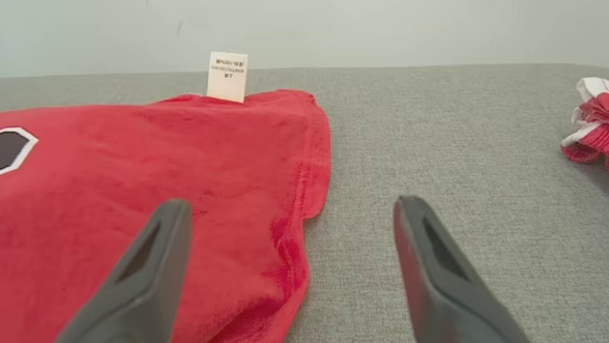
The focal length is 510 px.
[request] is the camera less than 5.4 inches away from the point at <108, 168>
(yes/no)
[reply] No.
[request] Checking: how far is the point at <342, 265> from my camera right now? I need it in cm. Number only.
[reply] 24.2
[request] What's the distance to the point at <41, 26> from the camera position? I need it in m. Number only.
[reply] 0.623
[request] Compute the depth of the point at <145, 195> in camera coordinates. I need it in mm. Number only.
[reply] 205
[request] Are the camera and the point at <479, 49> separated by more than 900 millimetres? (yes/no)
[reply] No.
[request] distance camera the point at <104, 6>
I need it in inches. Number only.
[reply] 24.1
